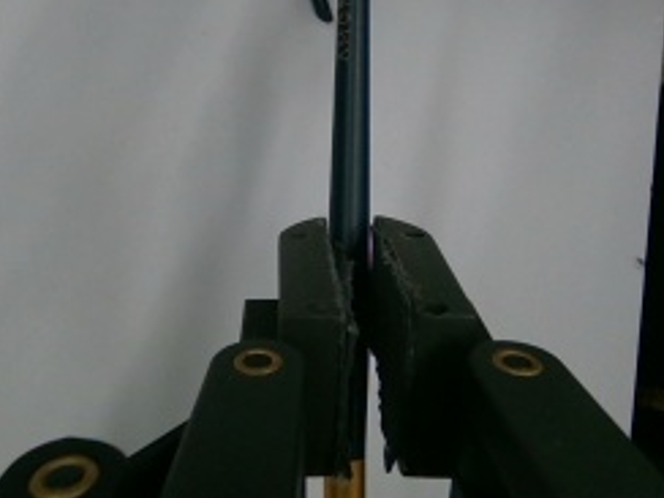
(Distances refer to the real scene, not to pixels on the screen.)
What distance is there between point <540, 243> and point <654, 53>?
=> 87 millimeters
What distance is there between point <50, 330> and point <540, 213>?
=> 150 millimeters
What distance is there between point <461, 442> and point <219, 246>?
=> 113 millimeters
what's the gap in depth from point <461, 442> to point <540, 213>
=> 114 millimeters
